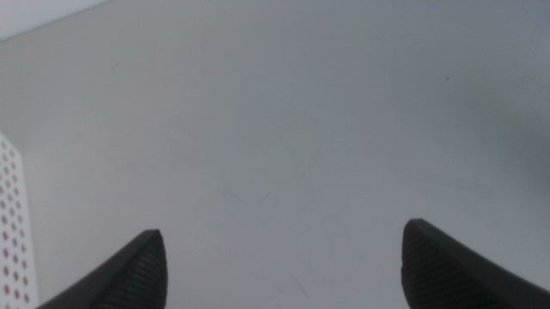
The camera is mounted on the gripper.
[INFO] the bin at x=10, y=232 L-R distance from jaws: left: 23 cm
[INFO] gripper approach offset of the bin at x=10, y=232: 19 cm
